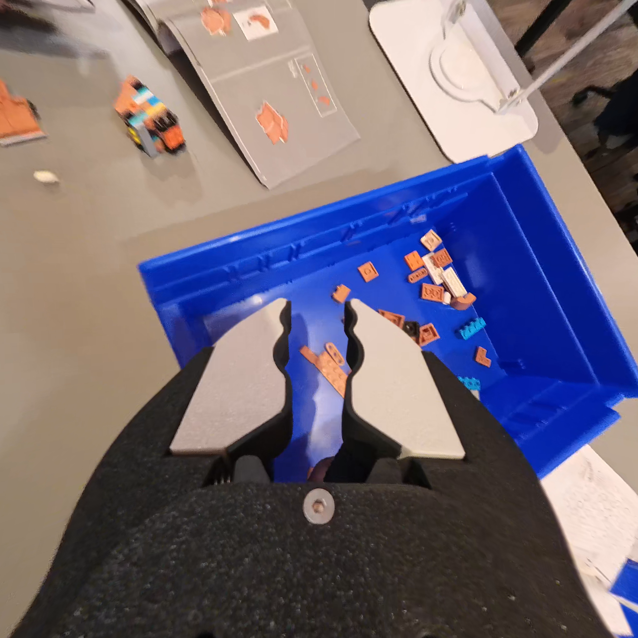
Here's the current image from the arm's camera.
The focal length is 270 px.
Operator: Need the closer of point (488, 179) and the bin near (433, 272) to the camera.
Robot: point (488, 179)
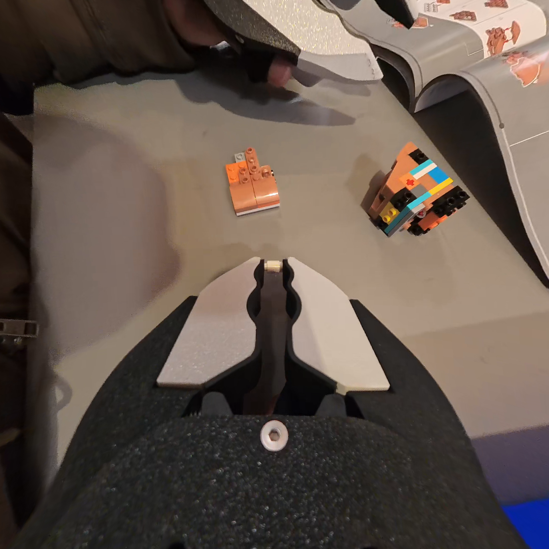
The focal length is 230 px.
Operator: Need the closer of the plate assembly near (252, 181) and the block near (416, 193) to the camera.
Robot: the block
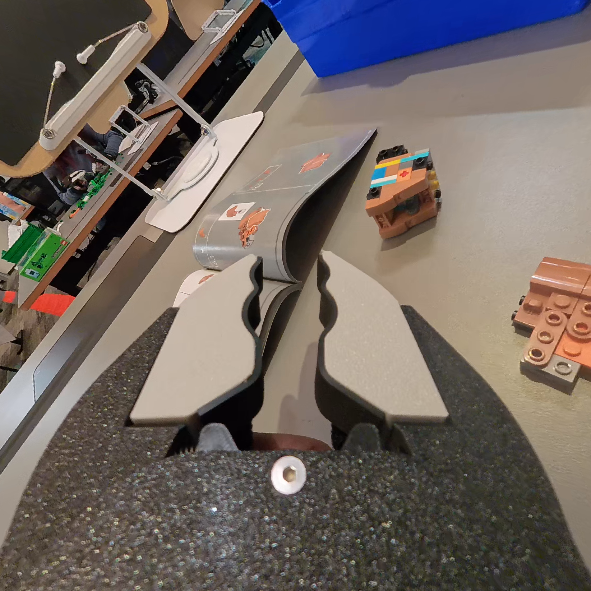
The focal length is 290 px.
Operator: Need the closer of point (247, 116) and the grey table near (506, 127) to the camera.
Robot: the grey table near (506, 127)
